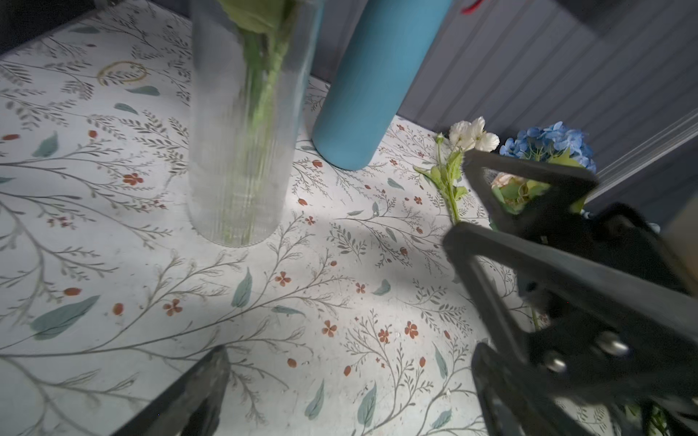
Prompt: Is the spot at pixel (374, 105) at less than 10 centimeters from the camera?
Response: no

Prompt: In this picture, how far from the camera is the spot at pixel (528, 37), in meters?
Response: 0.475 meters

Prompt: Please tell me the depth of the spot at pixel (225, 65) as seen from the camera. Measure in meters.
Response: 0.131 meters

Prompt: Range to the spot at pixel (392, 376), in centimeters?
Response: 22.8 centimeters

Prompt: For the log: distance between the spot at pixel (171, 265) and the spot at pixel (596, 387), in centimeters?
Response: 26.7 centimeters

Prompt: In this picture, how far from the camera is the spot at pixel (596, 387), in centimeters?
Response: 8.8 centimeters

